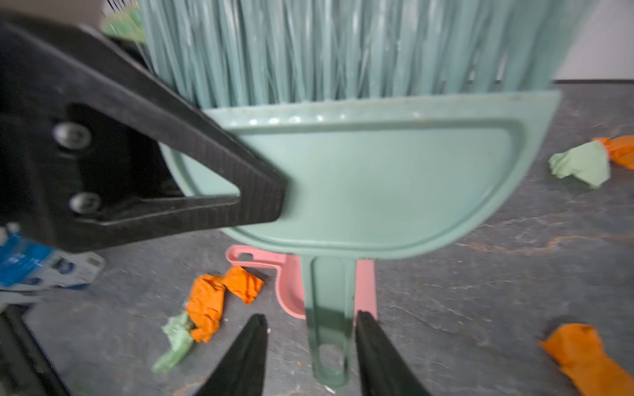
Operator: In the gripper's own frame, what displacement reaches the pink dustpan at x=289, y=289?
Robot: Shift 2.6 centimetres to the left, 16.3 centimetres down and 16.4 centimetres forward.
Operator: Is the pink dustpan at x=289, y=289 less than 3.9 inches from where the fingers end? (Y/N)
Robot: N
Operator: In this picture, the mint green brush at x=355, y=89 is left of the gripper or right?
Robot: Hmm, right.
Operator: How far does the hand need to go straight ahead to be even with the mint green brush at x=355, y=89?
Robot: It's 0.7 centimetres.
